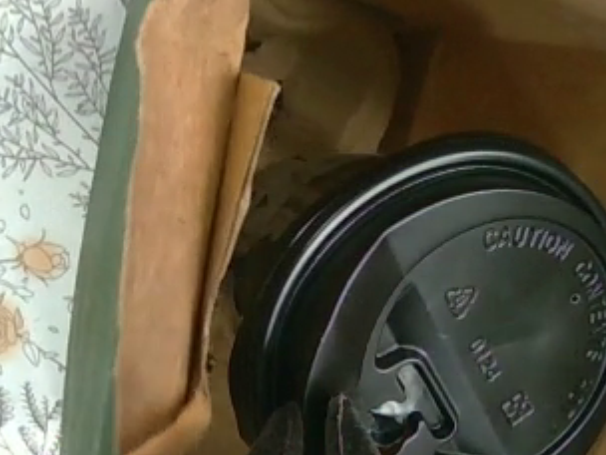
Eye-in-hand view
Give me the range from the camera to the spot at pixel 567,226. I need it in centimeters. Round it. around 15 centimeters
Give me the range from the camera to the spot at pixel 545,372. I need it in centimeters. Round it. around 16 centimeters
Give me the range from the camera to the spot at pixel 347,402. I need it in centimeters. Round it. around 14 centimeters
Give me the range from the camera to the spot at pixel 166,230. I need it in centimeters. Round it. around 10 centimeters
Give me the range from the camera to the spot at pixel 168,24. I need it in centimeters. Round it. around 9 centimeters
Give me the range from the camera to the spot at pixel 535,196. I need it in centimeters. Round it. around 15 centimeters
